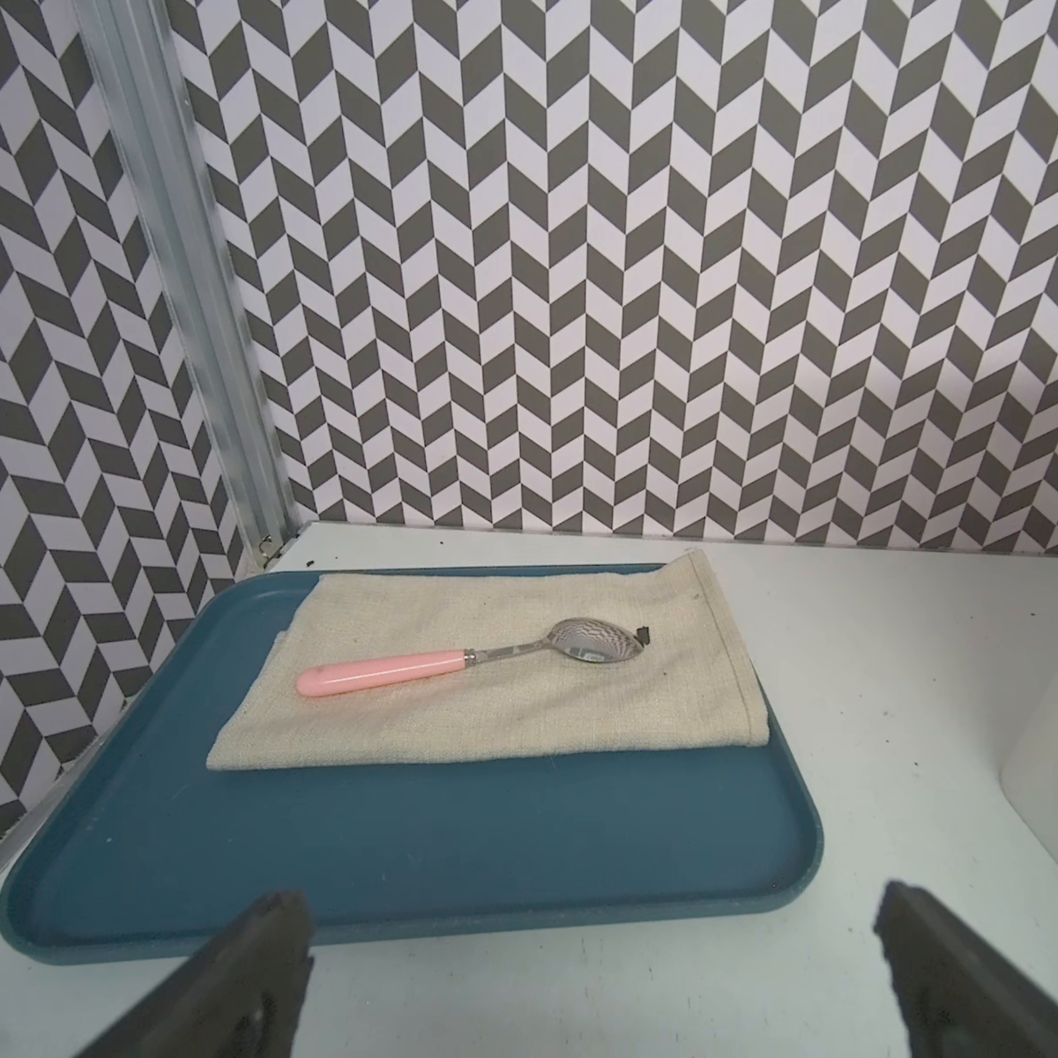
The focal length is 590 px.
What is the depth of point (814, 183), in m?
0.387
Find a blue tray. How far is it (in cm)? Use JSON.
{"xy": [584, 839], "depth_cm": 25.0}
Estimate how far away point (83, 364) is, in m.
0.341
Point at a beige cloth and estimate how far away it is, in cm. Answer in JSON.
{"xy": [543, 703], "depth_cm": 29.5}
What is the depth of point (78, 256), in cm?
33.6
